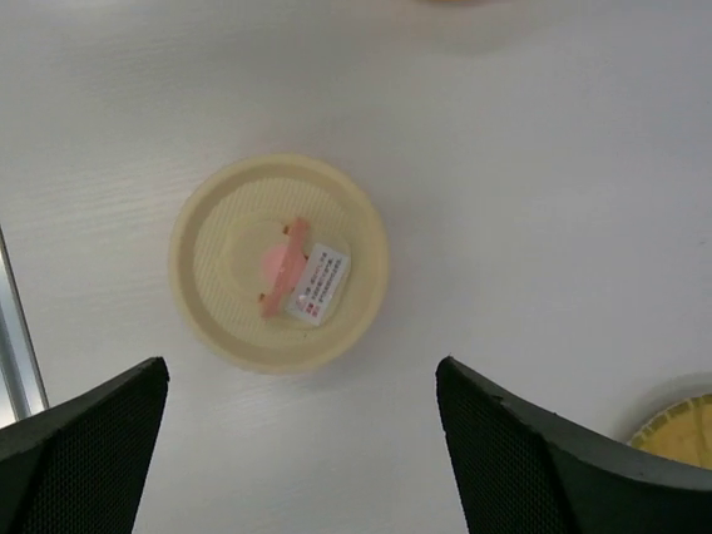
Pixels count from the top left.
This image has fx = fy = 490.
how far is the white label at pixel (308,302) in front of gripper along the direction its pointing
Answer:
0.087 metres
